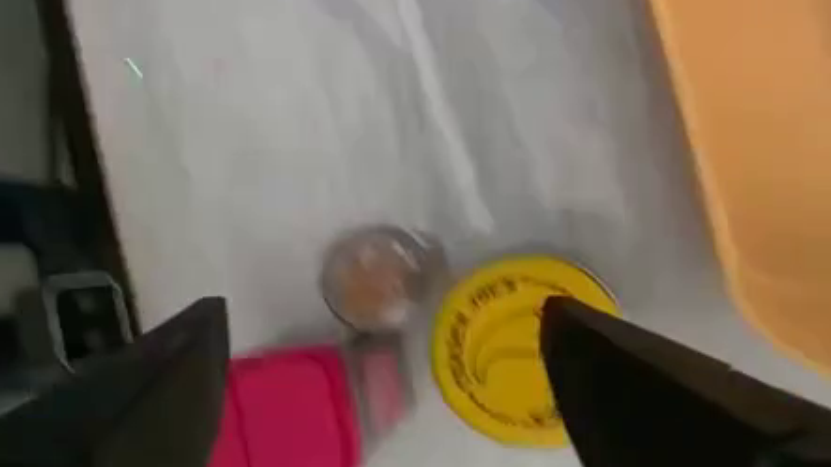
Question: right or left: which way should the red tin at (x=282, y=419) be moved, in this photo, to come into line with the gripper?
Answer: right

Question: From the camera's perspective, does the hand sit right or left of the yellow-lidded jar at (x=507, y=349)?
Answer: left

Question: If the fingertips moved straight toward the short grey-brown jar at (x=376, y=276) and could travel 15 cm, would they fall short of it?
Answer: no

Question: If someone slid the yellow-lidded jar at (x=507, y=349) over to the short grey-brown jar at (x=376, y=276), would it travel up or down in the frame?
Answer: up

Question: In which vertical direction within the image would the gripper move away from the red tin at (x=282, y=419)?
Answer: up

